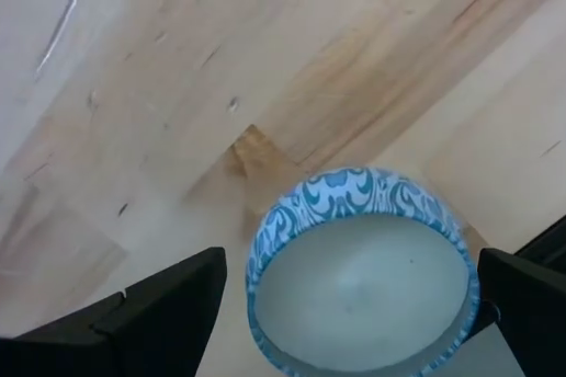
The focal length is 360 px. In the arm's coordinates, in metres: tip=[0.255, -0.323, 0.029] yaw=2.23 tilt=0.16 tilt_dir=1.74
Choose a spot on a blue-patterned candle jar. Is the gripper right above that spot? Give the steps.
Blue-patterned candle jar: pixel (364, 286)
Going straight down, the gripper lands at: (355, 262)
Error right in the image ~ -0.001 m
Error up in the image ~ 0.002 m
Image right, in the arm's axes = (cos(yaw), sin(yaw)) = (cos(2.23), sin(2.23)) = (-0.612, 0.790)
Image up, in the arm's axes = (-sin(yaw), cos(yaw)) = (-0.790, -0.612)
Move = error right * image right + error up * image up = -0.001 * (-0.612, 0.790) + 0.002 * (-0.790, -0.612) = (-0.001, -0.002) m
Goal = tip + move = (0.255, -0.323) + (-0.001, -0.002) = (0.254, -0.325) m
Length of the move = sqrt((-0.001)**2 + (-0.002)**2) = 0.002 m
Lined up (within 0.02 m)? 0.002 < 0.02, so yes
